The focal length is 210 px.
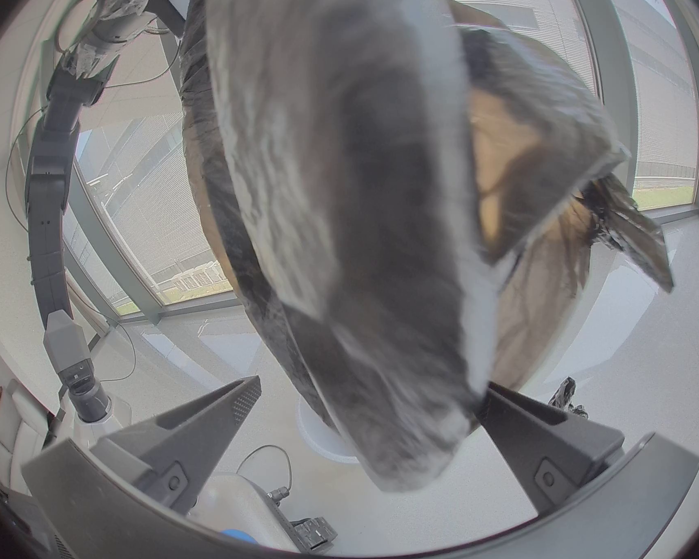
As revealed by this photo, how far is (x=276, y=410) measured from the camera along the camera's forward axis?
58.7 cm

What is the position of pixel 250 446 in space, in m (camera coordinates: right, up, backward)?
(-0.305, -0.507, -0.507)

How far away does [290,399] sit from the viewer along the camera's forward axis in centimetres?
60.7

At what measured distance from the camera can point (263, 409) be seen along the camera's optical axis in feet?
1.976

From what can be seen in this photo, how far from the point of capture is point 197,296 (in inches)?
48.57

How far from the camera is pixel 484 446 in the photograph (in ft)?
1.142

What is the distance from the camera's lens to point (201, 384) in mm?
754

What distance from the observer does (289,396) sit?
0.618 meters

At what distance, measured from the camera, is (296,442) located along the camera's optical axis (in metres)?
0.492

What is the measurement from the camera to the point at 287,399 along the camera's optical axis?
0.609 metres
